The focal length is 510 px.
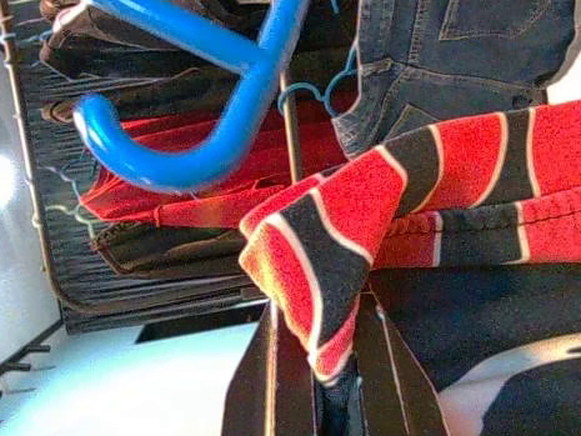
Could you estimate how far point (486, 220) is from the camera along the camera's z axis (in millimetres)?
109

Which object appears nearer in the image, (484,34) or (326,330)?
(326,330)

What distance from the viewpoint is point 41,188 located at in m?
0.863

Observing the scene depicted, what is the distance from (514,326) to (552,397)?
0.017 meters

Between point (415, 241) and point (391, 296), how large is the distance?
0.044 feet

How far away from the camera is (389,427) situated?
0.227ft

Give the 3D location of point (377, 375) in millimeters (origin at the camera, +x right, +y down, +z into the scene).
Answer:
(13, 23, 75)

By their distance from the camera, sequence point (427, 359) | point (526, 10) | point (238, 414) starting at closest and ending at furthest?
point (238, 414) → point (427, 359) → point (526, 10)

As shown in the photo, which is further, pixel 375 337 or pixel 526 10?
pixel 526 10

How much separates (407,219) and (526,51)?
1.915 ft

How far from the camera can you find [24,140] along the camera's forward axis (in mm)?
821

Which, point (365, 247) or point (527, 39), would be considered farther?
point (527, 39)

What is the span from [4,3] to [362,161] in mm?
896

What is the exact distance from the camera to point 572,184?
4.40 inches

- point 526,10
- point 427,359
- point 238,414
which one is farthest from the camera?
point 526,10

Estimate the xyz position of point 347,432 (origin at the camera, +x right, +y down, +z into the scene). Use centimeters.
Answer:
(0.8, 3.2, 7.5)

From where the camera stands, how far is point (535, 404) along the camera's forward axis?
0.087m

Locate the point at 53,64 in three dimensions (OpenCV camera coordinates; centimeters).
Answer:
(-35.8, -23.2, 75.8)

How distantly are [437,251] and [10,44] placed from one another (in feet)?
2.915

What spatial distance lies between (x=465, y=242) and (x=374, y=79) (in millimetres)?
562

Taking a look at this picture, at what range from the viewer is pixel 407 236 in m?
0.113

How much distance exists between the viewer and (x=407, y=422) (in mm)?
70

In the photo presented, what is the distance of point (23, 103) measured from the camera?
0.822m
